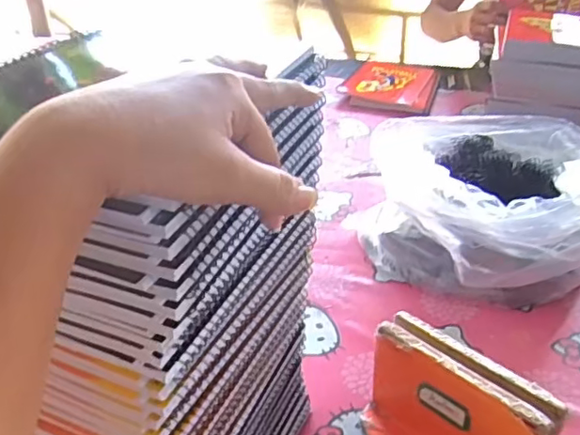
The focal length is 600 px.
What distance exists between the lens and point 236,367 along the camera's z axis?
393 mm

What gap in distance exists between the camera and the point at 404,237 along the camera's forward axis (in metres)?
0.70

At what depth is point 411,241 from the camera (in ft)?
2.29

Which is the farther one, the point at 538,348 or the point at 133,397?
the point at 538,348

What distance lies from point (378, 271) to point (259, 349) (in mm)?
340

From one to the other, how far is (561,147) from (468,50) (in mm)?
1010

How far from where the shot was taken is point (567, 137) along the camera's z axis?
742 mm

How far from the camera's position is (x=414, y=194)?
0.64 meters

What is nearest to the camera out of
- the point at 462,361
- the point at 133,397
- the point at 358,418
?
the point at 133,397

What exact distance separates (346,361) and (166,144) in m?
0.44

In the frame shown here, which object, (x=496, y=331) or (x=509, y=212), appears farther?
(x=496, y=331)

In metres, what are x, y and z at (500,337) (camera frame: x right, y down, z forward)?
(0.231, 0.132, 0.636)

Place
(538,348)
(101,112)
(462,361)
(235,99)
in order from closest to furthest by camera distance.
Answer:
(101,112), (235,99), (462,361), (538,348)

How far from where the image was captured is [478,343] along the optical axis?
2.069ft

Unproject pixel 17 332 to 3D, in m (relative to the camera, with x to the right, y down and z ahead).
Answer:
(-0.096, 0.041, 0.220)

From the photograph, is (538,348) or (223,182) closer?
(223,182)

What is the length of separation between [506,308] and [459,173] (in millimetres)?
169

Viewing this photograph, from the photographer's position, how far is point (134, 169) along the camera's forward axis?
0.24 metres

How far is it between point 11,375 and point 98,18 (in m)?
1.86

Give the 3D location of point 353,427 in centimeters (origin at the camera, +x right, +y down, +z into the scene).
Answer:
(6.0, 19.5, 54.9)

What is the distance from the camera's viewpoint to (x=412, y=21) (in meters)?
1.87

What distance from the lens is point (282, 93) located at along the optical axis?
32.6 centimetres

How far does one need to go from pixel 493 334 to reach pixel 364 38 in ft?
5.08
